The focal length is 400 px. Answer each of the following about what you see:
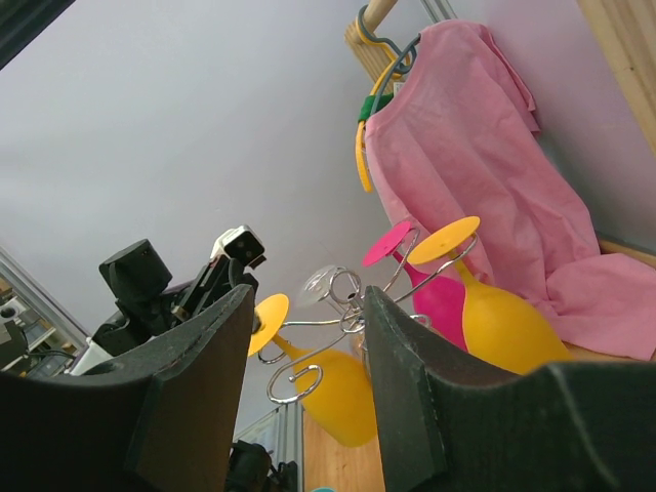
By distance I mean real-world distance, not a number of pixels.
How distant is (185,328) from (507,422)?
8.0 centimetres

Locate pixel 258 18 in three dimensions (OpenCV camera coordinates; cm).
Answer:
(-12.6, -42.7, 75.3)

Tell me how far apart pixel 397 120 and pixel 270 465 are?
59.3 cm

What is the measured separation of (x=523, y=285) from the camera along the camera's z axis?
0.684 meters

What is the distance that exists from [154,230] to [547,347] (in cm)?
75.9

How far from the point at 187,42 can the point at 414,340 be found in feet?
2.718

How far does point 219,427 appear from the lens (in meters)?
0.104

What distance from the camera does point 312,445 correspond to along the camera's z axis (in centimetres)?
79.6

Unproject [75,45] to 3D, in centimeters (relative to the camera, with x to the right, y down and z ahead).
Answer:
(-47.1, -37.3, 74.5)

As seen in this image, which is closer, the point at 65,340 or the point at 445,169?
the point at 445,169

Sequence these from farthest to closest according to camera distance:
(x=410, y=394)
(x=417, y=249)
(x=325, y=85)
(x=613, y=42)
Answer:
1. (x=325, y=85)
2. (x=417, y=249)
3. (x=613, y=42)
4. (x=410, y=394)

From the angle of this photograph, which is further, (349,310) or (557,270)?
(557,270)

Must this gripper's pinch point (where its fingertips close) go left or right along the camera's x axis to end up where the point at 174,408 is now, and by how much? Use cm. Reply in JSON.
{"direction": "left", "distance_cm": 2.1}

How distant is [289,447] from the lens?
32.71 inches

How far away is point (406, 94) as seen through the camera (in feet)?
1.917

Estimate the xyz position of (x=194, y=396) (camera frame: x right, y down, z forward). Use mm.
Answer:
(-27, 32, 83)

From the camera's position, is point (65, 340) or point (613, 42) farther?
point (65, 340)

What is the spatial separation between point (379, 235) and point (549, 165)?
35.5 cm

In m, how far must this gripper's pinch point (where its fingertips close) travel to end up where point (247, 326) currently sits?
0.024

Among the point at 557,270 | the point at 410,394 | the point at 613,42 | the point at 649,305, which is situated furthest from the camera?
the point at 557,270

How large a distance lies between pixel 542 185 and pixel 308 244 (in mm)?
469

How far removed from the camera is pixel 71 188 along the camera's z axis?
814mm

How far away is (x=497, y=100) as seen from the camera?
66.9 centimetres

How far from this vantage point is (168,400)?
0.070 metres

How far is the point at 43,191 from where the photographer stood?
0.812 metres

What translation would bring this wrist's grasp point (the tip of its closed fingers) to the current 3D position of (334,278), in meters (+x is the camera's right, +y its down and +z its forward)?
(0.018, 0.022, 0.322)

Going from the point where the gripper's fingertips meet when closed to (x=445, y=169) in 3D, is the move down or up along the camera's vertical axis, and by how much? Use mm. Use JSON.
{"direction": "up", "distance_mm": 135}
